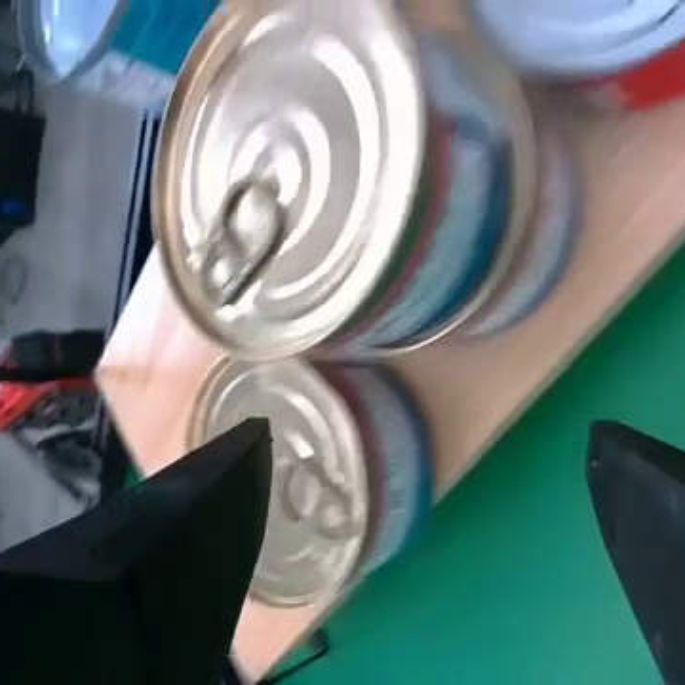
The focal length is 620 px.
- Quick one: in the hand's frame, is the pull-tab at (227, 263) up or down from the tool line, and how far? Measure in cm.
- Up 2.3 cm
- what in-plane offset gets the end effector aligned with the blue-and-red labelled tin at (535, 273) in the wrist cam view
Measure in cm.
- Right 3.6 cm / up 1.7 cm
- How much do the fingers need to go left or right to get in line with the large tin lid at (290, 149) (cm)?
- Left 2.7 cm
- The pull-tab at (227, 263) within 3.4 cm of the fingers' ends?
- No
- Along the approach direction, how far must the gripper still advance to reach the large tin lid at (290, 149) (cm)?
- 4.8 cm
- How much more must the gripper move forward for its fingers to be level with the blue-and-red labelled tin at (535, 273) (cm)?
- 6.7 cm
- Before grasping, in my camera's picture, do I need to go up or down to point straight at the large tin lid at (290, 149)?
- Up
